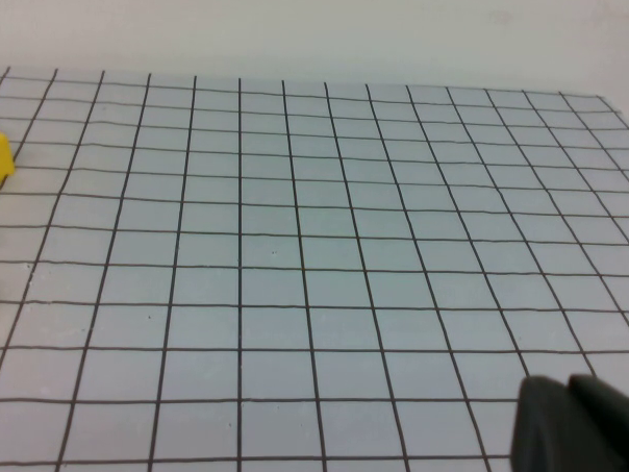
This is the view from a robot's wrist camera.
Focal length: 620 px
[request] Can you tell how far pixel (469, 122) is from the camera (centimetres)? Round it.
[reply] About 71 centimetres.
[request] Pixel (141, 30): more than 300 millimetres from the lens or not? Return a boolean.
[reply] True
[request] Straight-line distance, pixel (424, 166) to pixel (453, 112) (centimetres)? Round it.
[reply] About 13 centimetres.
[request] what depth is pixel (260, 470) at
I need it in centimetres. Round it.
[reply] About 36 centimetres.
